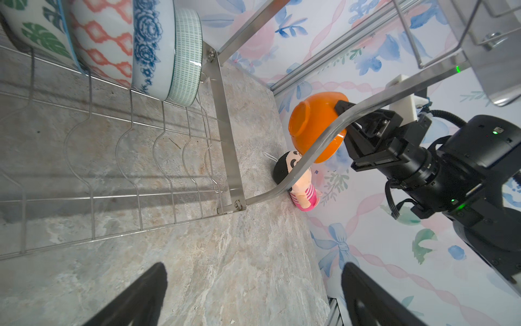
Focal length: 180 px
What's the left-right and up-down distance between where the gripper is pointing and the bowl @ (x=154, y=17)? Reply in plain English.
Aligning the claw with the bowl @ (x=154, y=17) in the gripper's own frame takes 9.4 cm left and 12.9 cm up.
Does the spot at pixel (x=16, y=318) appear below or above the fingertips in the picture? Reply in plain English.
The spot at pixel (x=16, y=318) appears below the fingertips in the picture.
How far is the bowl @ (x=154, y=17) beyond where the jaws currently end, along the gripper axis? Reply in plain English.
The gripper's remaining advance to be level with the bowl @ (x=154, y=17) is 15.5 cm.
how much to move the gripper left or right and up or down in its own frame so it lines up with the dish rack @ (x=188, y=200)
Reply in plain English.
To center the dish rack @ (x=188, y=200) on the tool axis, the gripper moves 10.4 cm left and 8.7 cm down.
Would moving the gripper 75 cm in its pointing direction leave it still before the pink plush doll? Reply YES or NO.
NO.
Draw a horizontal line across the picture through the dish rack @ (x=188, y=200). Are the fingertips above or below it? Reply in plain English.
In the picture, the fingertips are below the dish rack @ (x=188, y=200).
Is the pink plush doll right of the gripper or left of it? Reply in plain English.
Aligning the TCP with the pink plush doll requires a shift to the right.
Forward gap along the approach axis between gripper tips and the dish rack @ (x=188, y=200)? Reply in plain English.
Ignoring sideways offset, the dish rack @ (x=188, y=200) is ahead of the fingertips along the approach axis by 17.7 cm.
